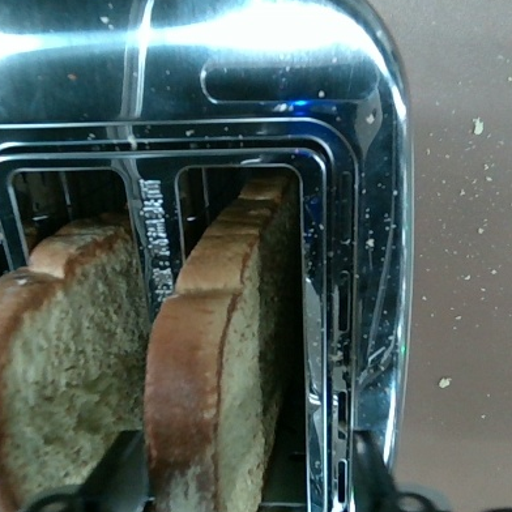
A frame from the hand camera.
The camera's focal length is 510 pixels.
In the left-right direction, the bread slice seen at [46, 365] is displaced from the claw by 5.7 centimeters left.
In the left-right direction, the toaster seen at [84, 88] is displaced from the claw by 4.3 centimeters left.
